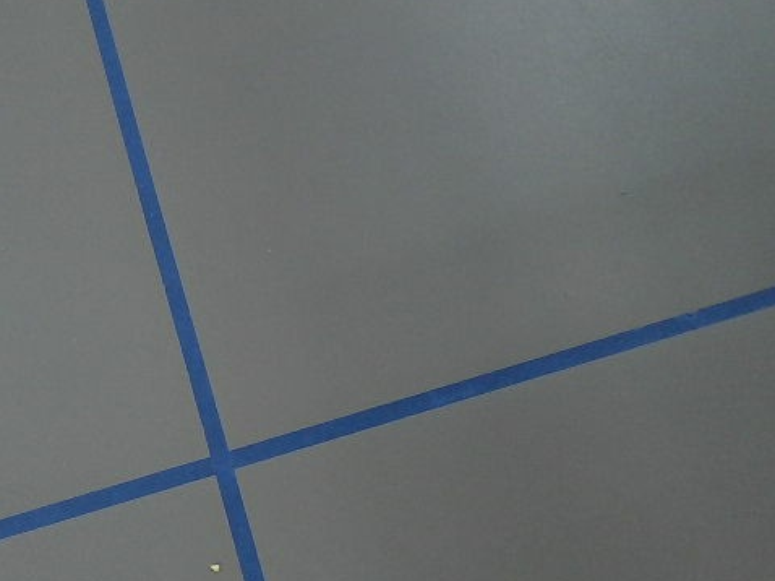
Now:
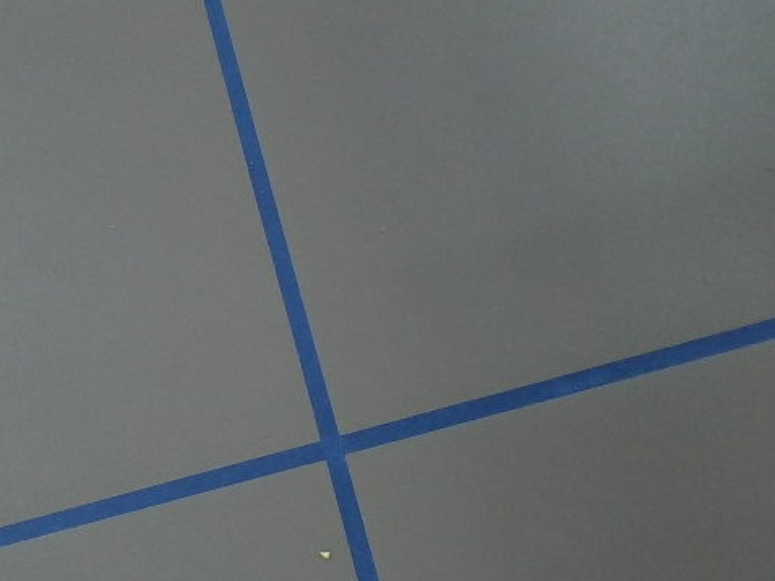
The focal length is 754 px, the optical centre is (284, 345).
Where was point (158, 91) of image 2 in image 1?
[48, 114]
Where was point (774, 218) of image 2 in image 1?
[626, 238]
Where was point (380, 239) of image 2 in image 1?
[266, 260]
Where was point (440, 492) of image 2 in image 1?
[324, 503]
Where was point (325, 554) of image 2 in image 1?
[215, 567]
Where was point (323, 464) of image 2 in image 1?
[213, 480]
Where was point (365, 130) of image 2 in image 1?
[251, 155]
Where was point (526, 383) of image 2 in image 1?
[404, 396]
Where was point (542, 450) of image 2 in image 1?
[420, 459]
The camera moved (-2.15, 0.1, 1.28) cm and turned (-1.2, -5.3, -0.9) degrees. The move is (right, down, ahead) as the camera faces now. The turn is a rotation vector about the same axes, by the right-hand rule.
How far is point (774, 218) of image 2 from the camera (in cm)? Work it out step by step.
Match in image 1: (626, 238)
Lens distortion: small
Corrected for the turn = (626, 238) rotated by (1.2, 5.3, 0.9) degrees = (717, 222)
Disparity in x = 717 − 774 = -57 px
Pixels from centre = 717 − 284 = 433 px
Depth = (focal length × move right − pixels from centre × move ahead) ÷ disparity = (754 × (-2.15) − 433 × 1.28) ÷ (-57) = (-1621.1 − 554.24) ÷ (-57) = -2175.34 ÷ (-57) = 38.2 cm
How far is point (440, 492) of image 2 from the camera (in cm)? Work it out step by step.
Match in image 1: (324, 503)
Lens distortion: small
Corrected for the turn = (324, 503) rotated by (1.2, 5.3, 0.9) degrees = (392, 489)
Disparity in x = 392 − 440 = -48 px
Pixels from centre = 392 − 284 = 108 px
Depth = (focal length × move right − pixels from centre × move ahead) ÷ disparity = (754 × (-2.15) − 108 × 1.28) ÷ (-48) = (-1621.1 − 138.24) ÷ (-48) = -1759.34 ÷ (-48) = 36.7 cm
